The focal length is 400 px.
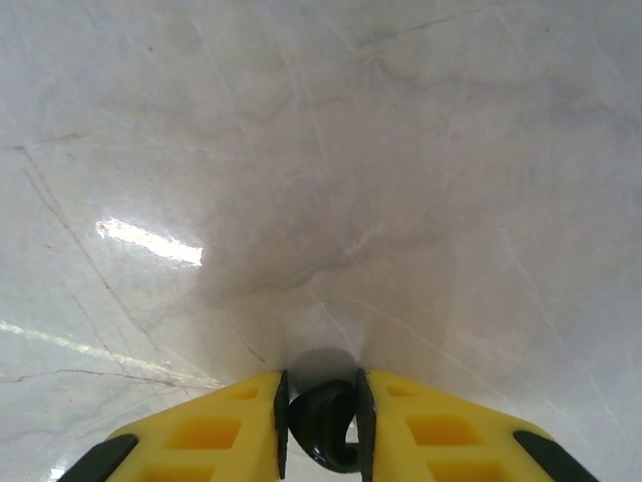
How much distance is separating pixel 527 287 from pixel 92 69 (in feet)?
0.29

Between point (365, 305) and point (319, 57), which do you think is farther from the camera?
point (365, 305)

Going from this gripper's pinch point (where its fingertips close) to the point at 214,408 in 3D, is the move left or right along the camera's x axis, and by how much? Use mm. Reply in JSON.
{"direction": "left", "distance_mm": 20}

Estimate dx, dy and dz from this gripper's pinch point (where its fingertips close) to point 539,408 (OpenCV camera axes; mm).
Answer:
(52, 5, 1)

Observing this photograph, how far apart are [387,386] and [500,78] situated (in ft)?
0.20

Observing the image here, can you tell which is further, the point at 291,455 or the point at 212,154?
the point at 291,455

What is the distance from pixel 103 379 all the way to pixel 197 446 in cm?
3.7

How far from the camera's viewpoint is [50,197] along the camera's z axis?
72 mm

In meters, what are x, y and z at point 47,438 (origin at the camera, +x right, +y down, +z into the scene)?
(-0.071, 0.052, 0.103)

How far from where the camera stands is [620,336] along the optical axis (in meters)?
0.08

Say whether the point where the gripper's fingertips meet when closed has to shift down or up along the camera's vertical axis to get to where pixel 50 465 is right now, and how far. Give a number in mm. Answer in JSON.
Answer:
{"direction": "down", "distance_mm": 27}

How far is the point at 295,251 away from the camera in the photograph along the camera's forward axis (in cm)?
7.6

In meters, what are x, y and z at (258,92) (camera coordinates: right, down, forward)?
(-0.009, -0.024, 0.063)

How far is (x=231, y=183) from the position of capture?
0.07m

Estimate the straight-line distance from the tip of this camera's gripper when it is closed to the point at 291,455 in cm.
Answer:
2.5

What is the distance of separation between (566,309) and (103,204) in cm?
9.4

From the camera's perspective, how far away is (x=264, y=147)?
67 mm

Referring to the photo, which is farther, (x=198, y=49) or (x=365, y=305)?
(x=365, y=305)

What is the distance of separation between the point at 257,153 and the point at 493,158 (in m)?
0.04

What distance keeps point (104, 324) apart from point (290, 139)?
5.8 cm

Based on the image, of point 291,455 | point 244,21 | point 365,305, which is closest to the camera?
point 244,21

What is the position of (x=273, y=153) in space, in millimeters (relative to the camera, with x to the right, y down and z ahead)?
(-7, -15, 67)

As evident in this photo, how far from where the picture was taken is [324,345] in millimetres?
87

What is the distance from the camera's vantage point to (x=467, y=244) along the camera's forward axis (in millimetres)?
74

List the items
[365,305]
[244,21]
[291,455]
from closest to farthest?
1. [244,21]
2. [365,305]
3. [291,455]

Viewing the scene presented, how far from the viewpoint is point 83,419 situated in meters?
0.10

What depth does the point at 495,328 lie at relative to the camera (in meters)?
0.08
